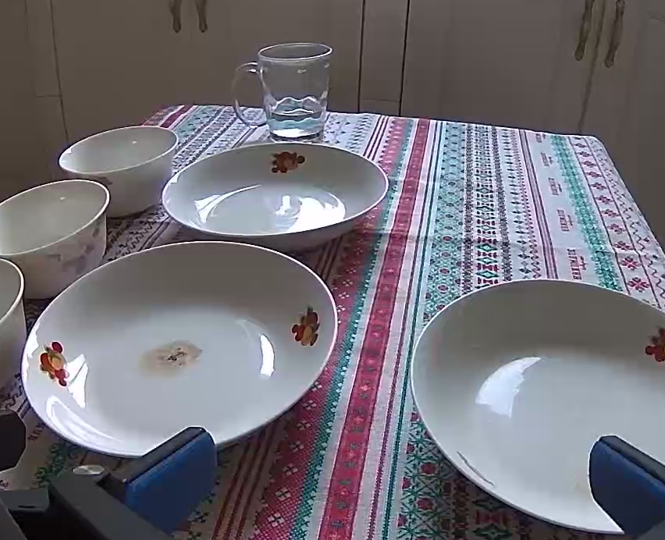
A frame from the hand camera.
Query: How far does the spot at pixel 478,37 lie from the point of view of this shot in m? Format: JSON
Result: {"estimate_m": 1.063}
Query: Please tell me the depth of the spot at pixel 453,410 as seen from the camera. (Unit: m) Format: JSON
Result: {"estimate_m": 0.285}
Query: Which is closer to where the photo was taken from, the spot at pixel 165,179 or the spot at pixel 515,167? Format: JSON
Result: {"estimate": "spot at pixel 165,179"}
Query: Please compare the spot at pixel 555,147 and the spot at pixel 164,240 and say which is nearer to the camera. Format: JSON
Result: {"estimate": "spot at pixel 164,240"}
